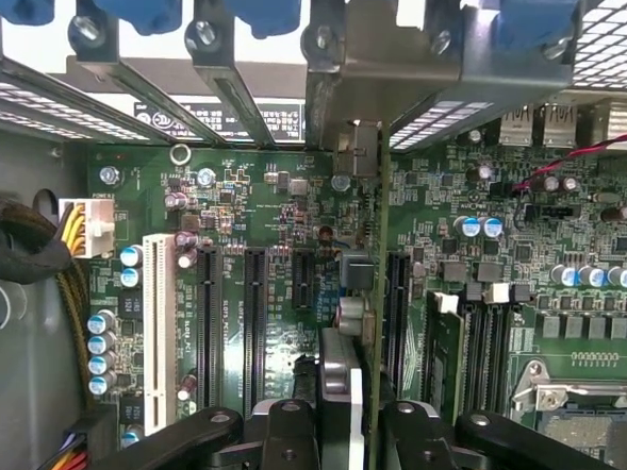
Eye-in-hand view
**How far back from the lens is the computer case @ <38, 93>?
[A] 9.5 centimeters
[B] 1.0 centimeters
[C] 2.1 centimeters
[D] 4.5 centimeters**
[A]

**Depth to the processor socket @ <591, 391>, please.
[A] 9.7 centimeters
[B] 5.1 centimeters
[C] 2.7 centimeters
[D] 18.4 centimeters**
[D]

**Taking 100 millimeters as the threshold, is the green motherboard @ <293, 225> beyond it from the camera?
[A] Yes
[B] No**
[A]

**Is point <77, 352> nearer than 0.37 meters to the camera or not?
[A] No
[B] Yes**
[B]

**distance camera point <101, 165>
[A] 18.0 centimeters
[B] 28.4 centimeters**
[A]

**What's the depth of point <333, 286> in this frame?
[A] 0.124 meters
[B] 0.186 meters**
[B]

